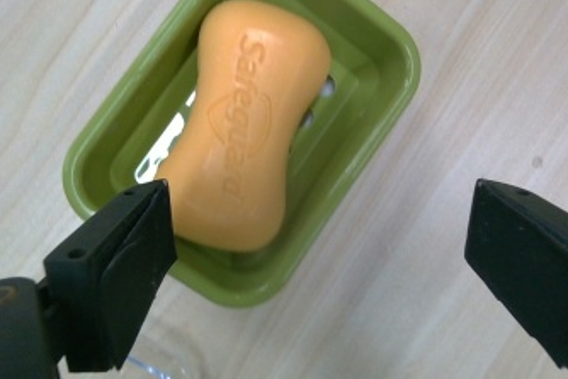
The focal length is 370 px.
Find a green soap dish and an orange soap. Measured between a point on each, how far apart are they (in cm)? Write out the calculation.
Green soap dish: pixel (123, 141), depth ≈ 14.3 cm
Orange soap: pixel (262, 51), depth ≈ 12.9 cm
Gap across the image ≈ 6.3 cm
Depth gap = 14.3 − 12.9 = 1.4 cm
Total distance = √(gap across the image² + depth gap²) = √(6.3² + 1.4²) = 6.5 cm
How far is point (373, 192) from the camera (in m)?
0.18
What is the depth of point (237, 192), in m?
0.13
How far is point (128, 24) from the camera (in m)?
0.16
